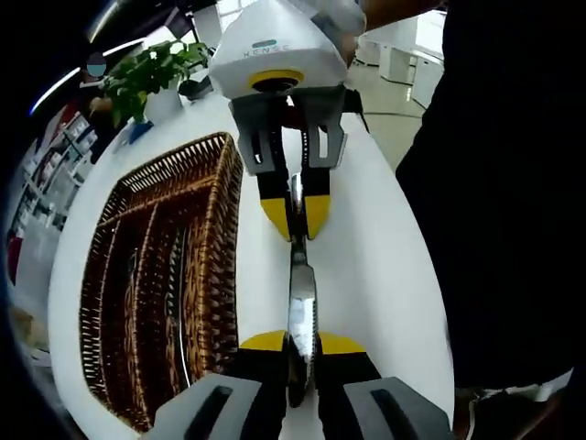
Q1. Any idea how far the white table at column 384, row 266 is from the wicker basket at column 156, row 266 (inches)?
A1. 8.8 in.

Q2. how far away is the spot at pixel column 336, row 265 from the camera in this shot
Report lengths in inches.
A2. 6.7 in.

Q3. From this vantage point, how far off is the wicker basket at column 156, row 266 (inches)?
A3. 6.1 in.

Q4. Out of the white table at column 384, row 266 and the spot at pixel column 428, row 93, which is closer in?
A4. The white table at column 384, row 266.

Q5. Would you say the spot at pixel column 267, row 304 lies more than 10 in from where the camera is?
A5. No.

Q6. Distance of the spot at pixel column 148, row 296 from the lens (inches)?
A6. 5.3 in.

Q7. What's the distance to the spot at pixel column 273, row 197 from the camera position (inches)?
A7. 6.1 in.

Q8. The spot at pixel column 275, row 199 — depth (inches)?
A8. 6.1 in.

